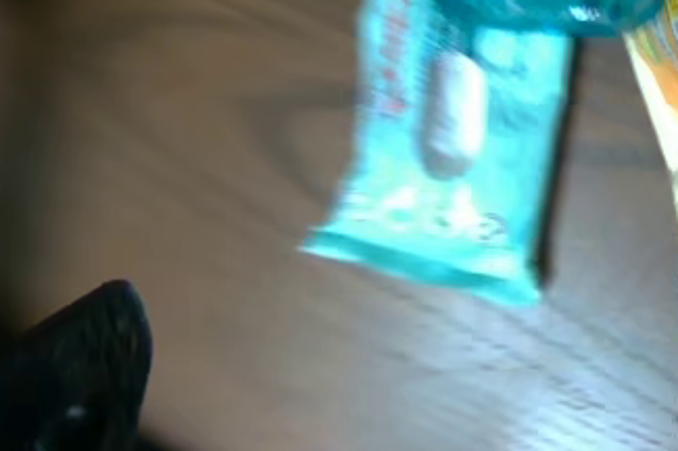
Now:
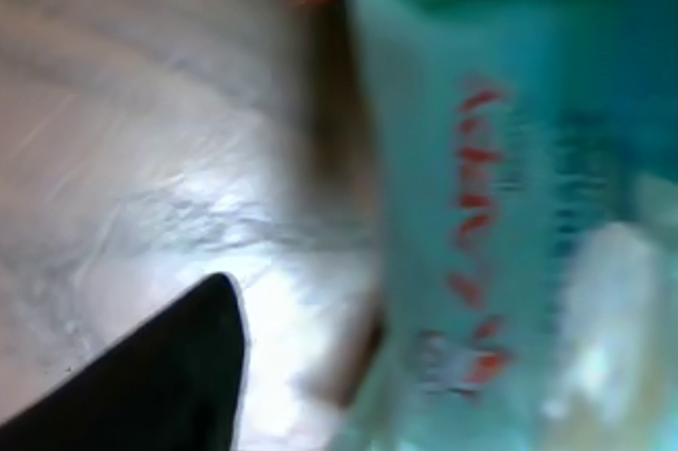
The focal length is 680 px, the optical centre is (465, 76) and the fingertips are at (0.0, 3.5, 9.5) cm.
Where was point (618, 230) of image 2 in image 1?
[460, 56]
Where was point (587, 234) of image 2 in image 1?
[444, 55]
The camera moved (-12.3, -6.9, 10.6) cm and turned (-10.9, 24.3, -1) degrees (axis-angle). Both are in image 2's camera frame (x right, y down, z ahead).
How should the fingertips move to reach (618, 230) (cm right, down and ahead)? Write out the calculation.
In image 1: (460, 56)
Lens distortion: small
Corrected for the turn = (460, 56) rotated by (10.9, -24.3, 1) degrees = (148, -90)
Disparity in x = 148 − 618 = -470 px
Pixels from centre = 148 − 465 = -317 px
Depth = (focal length × move right − pixels from centre × move ahead) ÷ disparity = (680 × (-12.3) − (-317) × 10.6) ÷ (-470) = (-8364 − (-3360.2)) ÷ (-470) = -5003.8 ÷ (-470) = 10.6 cm
Right of the camera = (x − centre x) × depth ÷ focal length = (618 − 465) × 10.6 ÷ 680 = 2.4 cm
Down from the camera = (y − centre y) × depth ÷ focal length = (230 − 76) × 10.6 ÷ 680 = 2.4 cm
Offset = (right, down, depth) − fingertips = (2.4, 2.4, 10.6) − (0.0, 3.5, 9.5) = (2.4, -1.1, 1.1) cm
Between the fingers? maybe
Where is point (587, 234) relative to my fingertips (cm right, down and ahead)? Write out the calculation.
In image 1: (444, 55)
Lens distortion: small
Corrected for the turn = (444, 55) rotated by (10.9, -24.3, 1) degrees = (128, -92)
Disparity in x = 128 − 587 = -459 px
Pixels from centre = 128 − 465 = -337 px
Depth = (focal length × move right − pixels from centre × move ahead) ÷ disparity = (680 × (-12.3) − (-337) × 10.6) ÷ (-459) = (-8364 − (-3572.2)) ÷ (-459) = -4791.8 ÷ (-459) = 10.4 cm
Right of the camera = (x − centre x) × depth ÷ focal length = (587 − 465) × 10.4 ÷ 680 = 1.9 cm
Down from the camera = (y − centre y) × depth ÷ focal length = (234 − 76) × 10.4 ÷ 680 = 2.4 cm
Offset = (right, down, depth) − fingertips = (1.9, 2.4, 10.4) − (0.0, 3.5, 9.5) = (1.9, -1.1, 0.9) cm
Between the fingers? maybe
